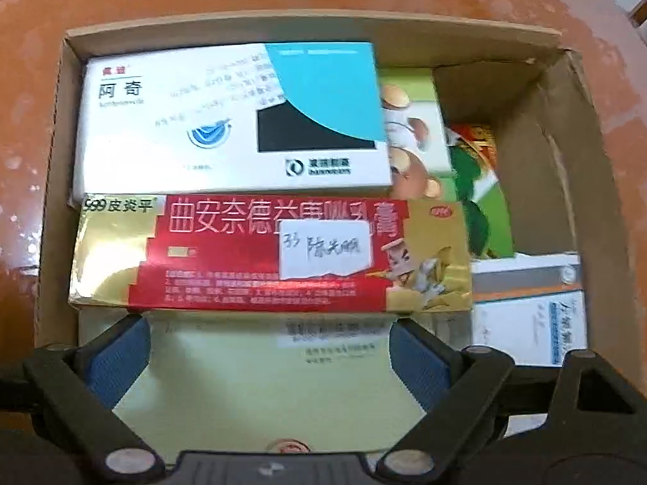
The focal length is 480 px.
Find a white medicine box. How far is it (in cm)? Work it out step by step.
Position in the image: (247, 115)
Opposite edges: (78, 125), (382, 115)
Span in the image = sqrt((382 - 78)^2 + (125 - 115)^2) = 304 px
Real span: about 10.7 cm
Depth = focal length * real span / span in the image = 480 * 10.7 / 304 = 16.9 cm
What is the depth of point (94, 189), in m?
0.152
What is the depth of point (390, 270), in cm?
14.4
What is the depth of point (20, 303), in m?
0.228
